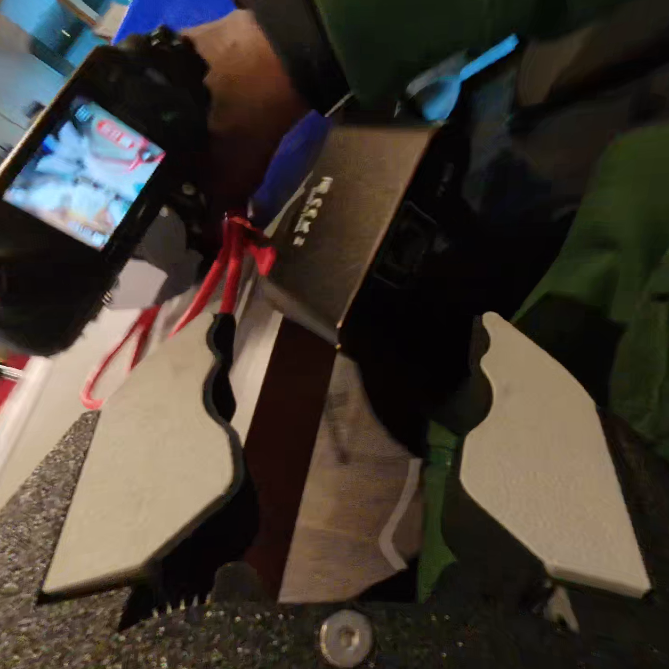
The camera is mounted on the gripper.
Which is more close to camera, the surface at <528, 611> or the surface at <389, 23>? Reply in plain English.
The surface at <528, 611> is closer.
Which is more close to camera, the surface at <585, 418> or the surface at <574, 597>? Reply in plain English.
The surface at <574, 597> is closer.
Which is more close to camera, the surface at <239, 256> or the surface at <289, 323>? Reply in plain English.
The surface at <289, 323> is closer.
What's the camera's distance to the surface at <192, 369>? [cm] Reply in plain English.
Depth: 10.0 cm.
